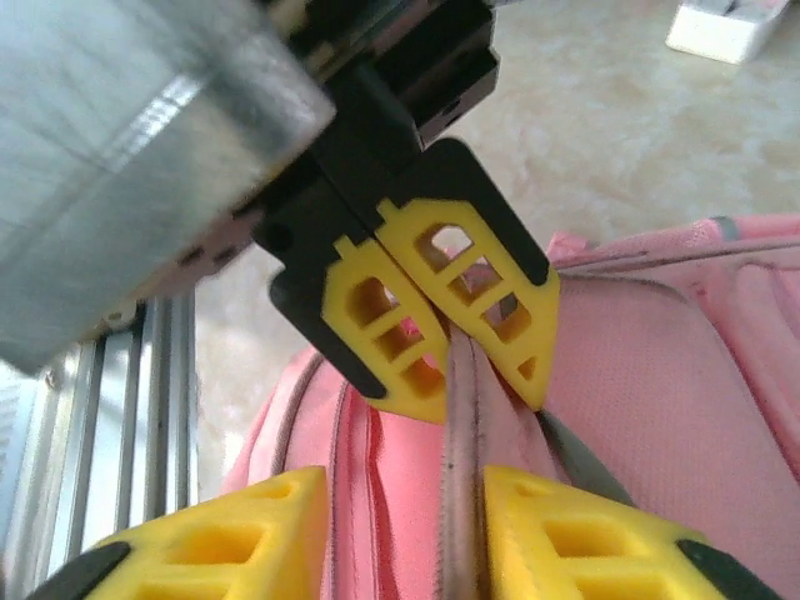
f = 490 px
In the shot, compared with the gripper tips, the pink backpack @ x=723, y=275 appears higher.
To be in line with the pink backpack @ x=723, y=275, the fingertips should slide 14.7 cm to the right.
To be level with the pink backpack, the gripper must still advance 13.6 cm.
